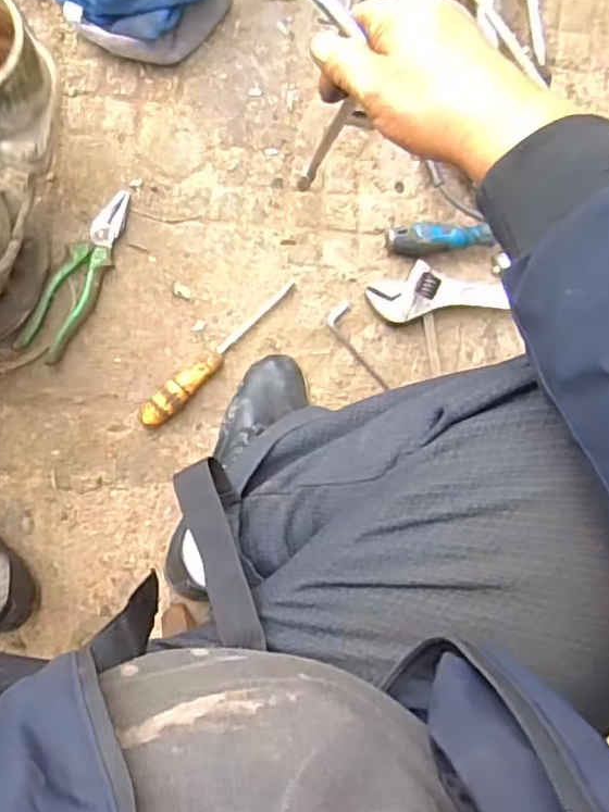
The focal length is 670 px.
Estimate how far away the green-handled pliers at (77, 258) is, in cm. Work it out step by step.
Opposite edges: (131, 192), (44, 357)
Actual size parallel to the image plane: about 19.6 cm
Apparent size = sqrt((131 - 44)^2 + (357 - 192)^2) = 187 px
Depth = focal length * actual size / apparent size = 670 * 19.6 / 187 = 70.2 cm
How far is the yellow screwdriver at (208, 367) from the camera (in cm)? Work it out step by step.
Opposite edges: (143, 427), (290, 281)
Actual size parallel to the image plane: about 22.3 cm
Apparent size = sqrt((290 - 143)^2 + (427 - 281)^2) = 207 px
Depth = focal length * actual size / apparent size = 670 * 22.3 / 207 = 72.2 cm
